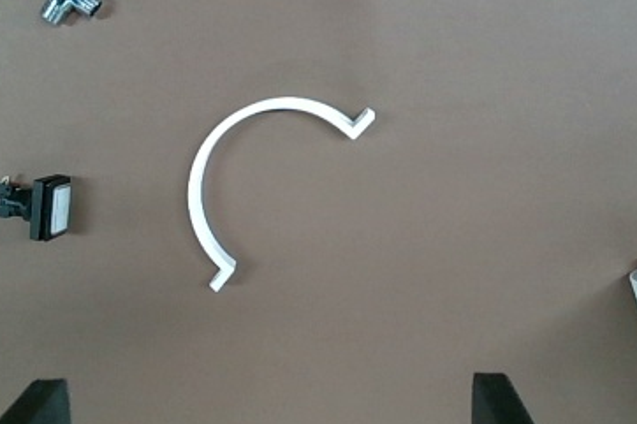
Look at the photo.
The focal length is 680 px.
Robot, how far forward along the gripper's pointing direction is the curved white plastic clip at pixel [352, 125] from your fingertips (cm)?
Close to 41.1 centimetres.

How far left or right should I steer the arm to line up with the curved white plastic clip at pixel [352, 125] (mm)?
Close to 39 millimetres to the right.

